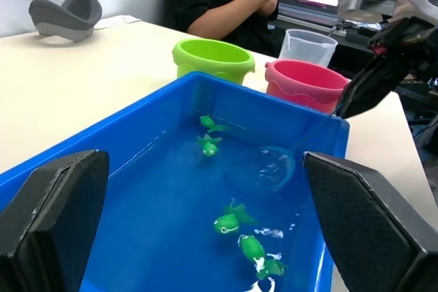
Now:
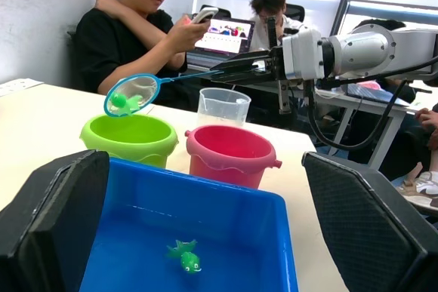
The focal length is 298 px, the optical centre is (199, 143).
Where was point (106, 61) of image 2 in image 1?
[199, 3]
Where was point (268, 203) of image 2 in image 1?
[333, 125]
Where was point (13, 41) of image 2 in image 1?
out of view
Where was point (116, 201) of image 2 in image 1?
[196, 110]
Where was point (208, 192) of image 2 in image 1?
[278, 109]
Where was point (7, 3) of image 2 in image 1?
out of view
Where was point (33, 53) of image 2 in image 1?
out of view
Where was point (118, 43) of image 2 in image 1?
out of view
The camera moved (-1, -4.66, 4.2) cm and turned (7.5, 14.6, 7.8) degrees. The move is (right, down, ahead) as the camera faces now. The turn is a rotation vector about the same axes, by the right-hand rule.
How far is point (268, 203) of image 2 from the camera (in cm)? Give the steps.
Match in image 1: (333, 125)
Lens distortion: small
Corrected for the turn = (333, 125) rotated by (-7.5, -14.6, -7.8) degrees = (249, 152)
Shift in y = 152 - 203 = -51 px
Pixels from centre = 152 - 143 = 9 px
Depth = (focal length * move down - pixels from centre * move ahead) / shift = (298 * (-4.66) - 9 * 4.2) / (-51) = (-1388.68 - 37.8) / (-51) = -1426.48 / (-51) = 28.0 cm
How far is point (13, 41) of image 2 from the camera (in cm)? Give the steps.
Match in image 1: out of view, so can't triangulate
Estimated depth: about 72.5 cm
